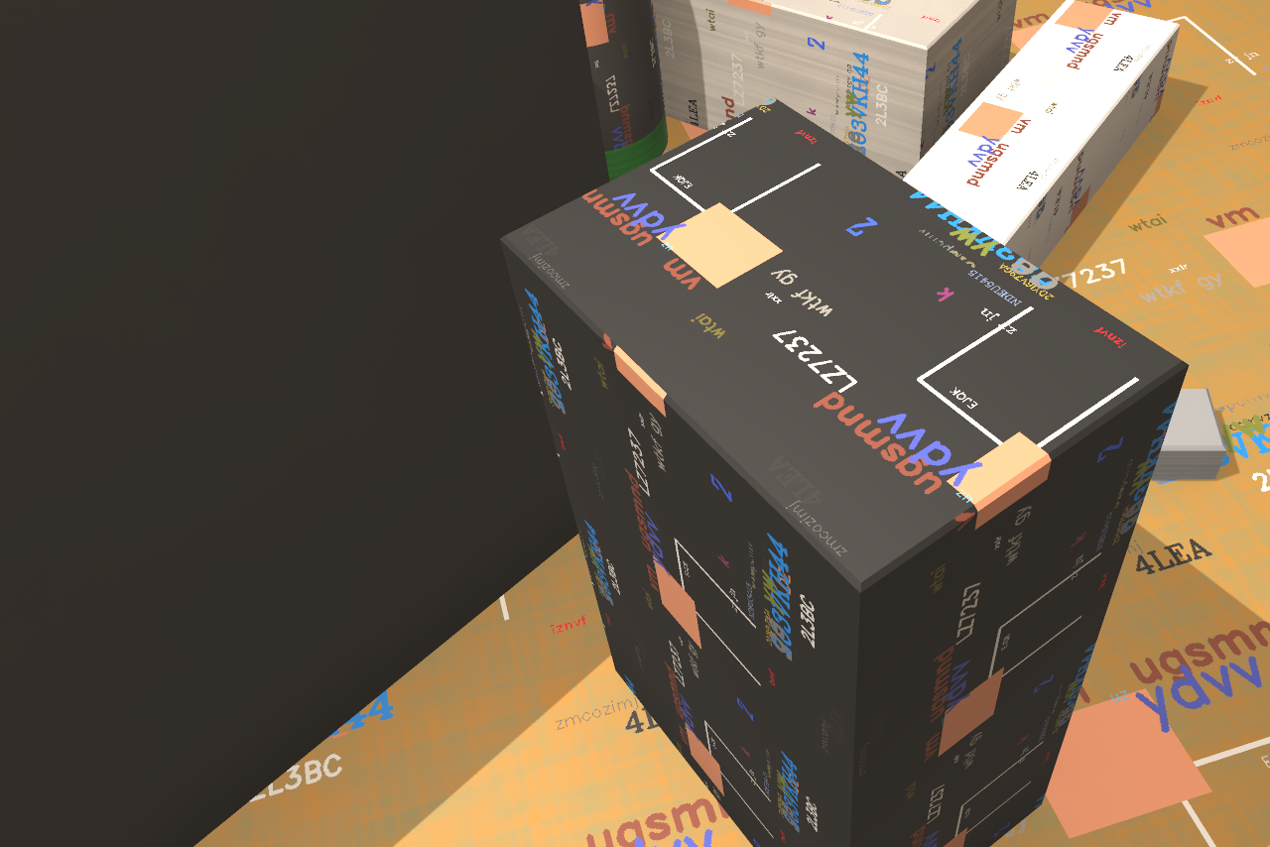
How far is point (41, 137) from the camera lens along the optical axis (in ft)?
0.63

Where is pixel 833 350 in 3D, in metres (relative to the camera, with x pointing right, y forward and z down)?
(0.031, 0.183, -0.011)

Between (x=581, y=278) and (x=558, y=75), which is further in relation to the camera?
(x=558, y=75)

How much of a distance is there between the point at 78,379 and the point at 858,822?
0.17m

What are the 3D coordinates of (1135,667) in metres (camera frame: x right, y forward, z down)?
(0.135, 0.312, 0.066)

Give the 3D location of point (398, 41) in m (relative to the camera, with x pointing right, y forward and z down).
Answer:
(-0.047, 0.230, -0.076)

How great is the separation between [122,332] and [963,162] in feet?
0.94

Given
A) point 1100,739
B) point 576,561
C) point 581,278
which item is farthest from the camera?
point 576,561

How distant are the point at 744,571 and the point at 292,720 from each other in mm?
175

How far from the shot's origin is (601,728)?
0.32m

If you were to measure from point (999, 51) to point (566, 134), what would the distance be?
249mm

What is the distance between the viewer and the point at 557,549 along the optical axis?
0.36 m

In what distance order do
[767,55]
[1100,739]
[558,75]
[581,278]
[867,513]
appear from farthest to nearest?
[767,55] > [1100,739] > [558,75] > [581,278] > [867,513]

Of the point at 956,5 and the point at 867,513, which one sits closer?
the point at 867,513

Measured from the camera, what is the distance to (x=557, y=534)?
357 millimetres

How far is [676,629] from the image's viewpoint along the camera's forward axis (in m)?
0.25

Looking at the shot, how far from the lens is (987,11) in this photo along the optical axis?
42.6cm

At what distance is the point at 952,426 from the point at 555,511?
195 mm

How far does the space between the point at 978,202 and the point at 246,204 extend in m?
0.25

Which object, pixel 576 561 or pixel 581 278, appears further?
pixel 576 561

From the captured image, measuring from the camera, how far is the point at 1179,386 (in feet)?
0.58

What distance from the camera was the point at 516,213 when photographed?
0.905 ft

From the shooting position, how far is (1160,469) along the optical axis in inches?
13.66
